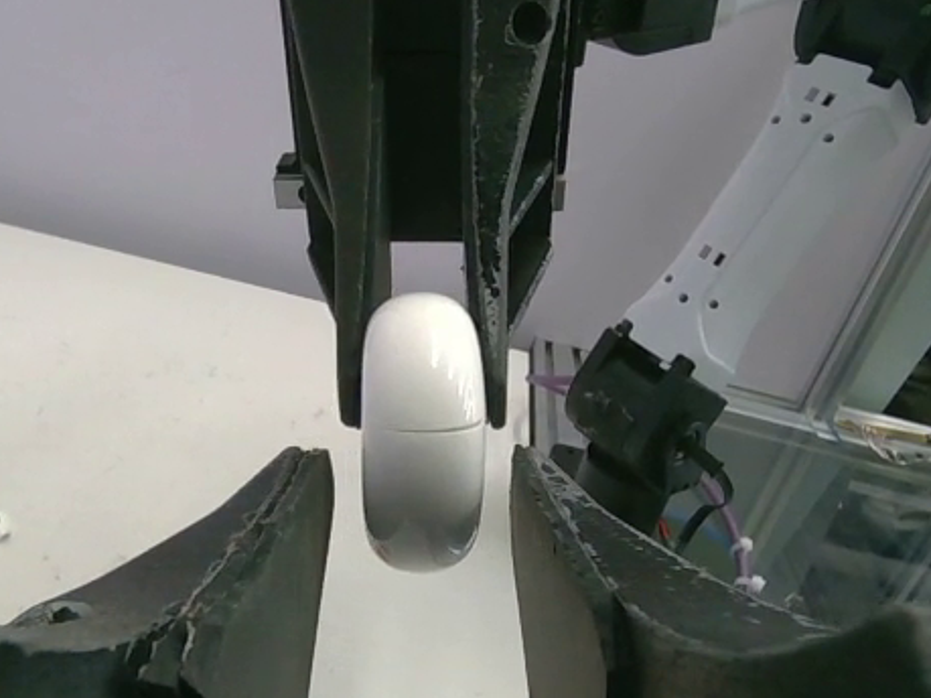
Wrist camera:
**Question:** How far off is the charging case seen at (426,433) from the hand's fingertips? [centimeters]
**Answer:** The charging case seen at (426,433) lies roughly 3 centimeters from the fingertips.

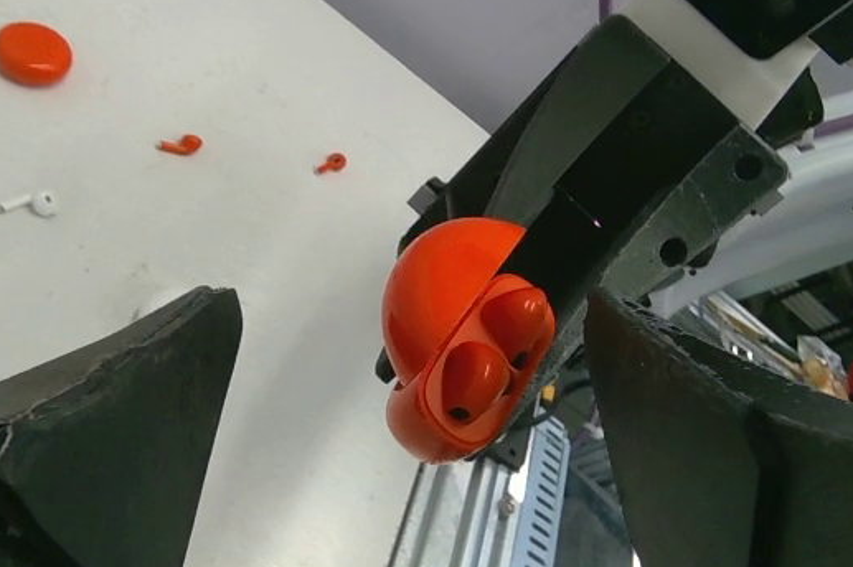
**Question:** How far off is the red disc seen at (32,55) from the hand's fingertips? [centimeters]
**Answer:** The red disc seen at (32,55) lies roughly 41 centimeters from the fingertips.

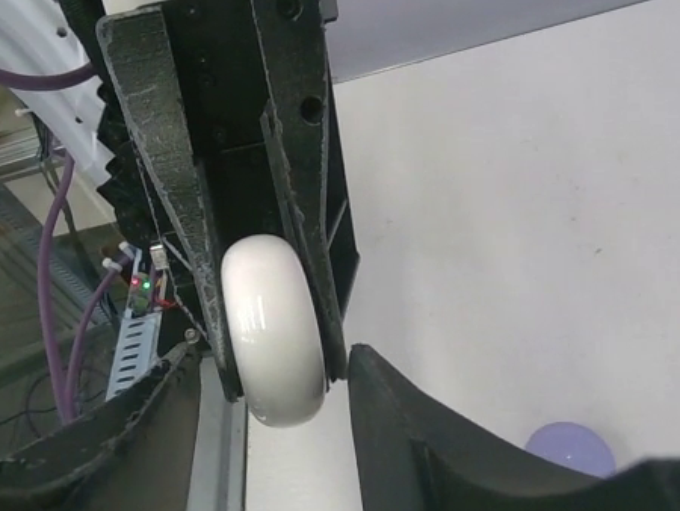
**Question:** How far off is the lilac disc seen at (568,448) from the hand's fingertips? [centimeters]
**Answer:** The lilac disc seen at (568,448) lies roughly 27 centimeters from the fingertips.

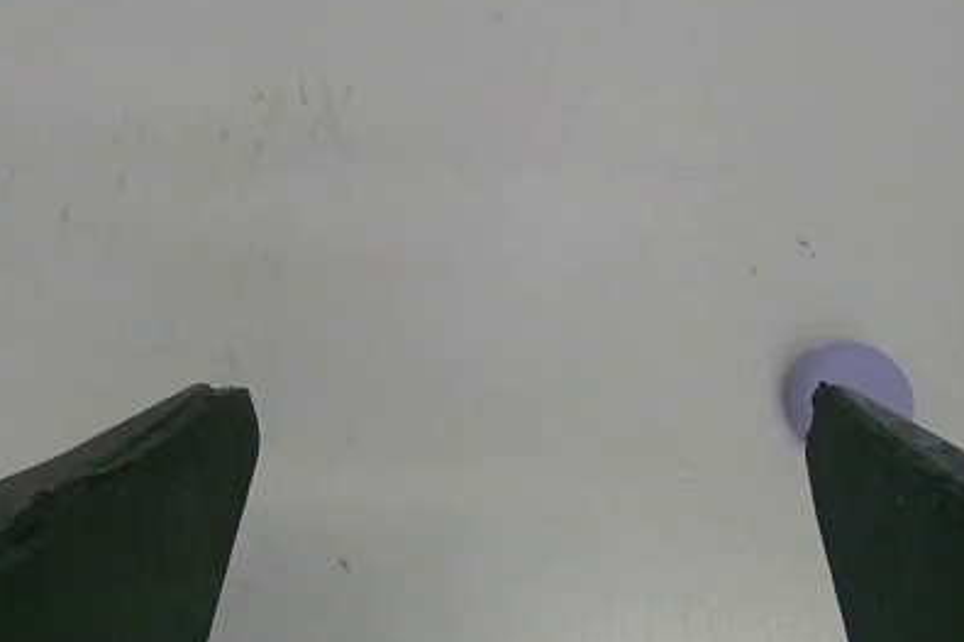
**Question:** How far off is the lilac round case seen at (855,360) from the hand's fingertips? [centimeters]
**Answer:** The lilac round case seen at (855,360) lies roughly 27 centimeters from the fingertips.

